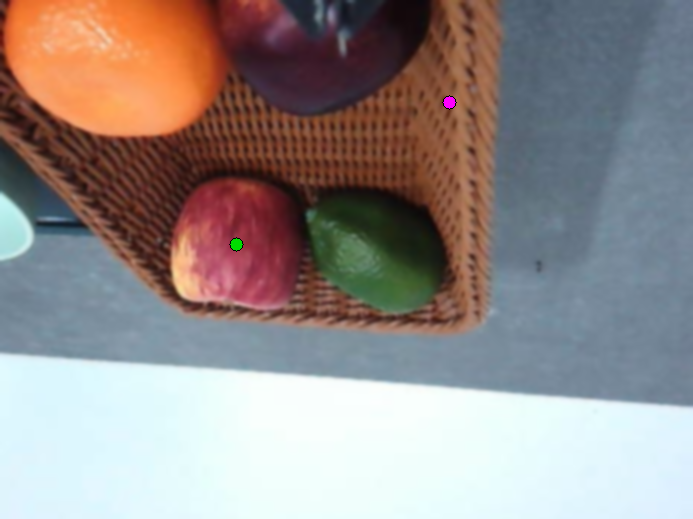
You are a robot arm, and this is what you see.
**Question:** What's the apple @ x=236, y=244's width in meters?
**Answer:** 0.069

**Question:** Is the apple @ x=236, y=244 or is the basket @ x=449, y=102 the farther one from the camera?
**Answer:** apple

